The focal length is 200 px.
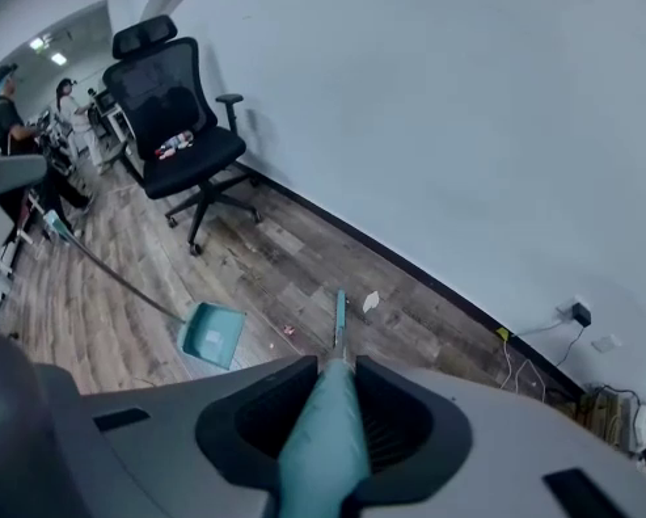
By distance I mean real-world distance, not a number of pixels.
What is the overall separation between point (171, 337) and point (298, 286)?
0.65 metres

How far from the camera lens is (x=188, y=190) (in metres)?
1.39

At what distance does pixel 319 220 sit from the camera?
1116mm

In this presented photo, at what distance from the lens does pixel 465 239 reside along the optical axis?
0.57 meters

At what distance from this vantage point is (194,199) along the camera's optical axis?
1.11m

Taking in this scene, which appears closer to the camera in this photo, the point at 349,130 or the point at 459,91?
the point at 459,91

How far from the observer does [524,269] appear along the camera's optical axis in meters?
0.46

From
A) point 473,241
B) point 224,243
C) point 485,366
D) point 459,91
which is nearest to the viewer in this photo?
point 459,91

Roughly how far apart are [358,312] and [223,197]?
3.220 feet

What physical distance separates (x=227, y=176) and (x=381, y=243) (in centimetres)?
131.5

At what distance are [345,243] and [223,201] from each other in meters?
0.75

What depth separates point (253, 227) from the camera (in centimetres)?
111.1

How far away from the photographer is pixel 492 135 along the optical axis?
335 millimetres

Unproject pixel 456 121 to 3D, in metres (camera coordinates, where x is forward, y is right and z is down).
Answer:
(0.377, 0.332, -0.355)

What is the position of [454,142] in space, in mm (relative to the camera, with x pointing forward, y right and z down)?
(417, 344, -316)

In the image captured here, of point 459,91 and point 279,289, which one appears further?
point 279,289

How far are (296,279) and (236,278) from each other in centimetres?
30.1

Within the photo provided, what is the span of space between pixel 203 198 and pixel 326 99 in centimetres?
87.0

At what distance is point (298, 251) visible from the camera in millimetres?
1003

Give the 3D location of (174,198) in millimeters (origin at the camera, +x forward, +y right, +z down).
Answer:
(1351, -1173, -471)

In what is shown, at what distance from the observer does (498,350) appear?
0.65 metres

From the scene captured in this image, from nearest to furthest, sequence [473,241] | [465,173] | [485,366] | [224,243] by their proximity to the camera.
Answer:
[465,173]
[473,241]
[485,366]
[224,243]

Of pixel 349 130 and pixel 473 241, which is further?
pixel 349 130
